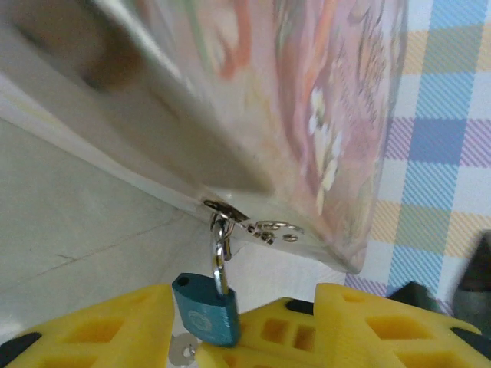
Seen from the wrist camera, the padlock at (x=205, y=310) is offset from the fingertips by 1.4 cm left.
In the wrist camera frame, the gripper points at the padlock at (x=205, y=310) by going down.
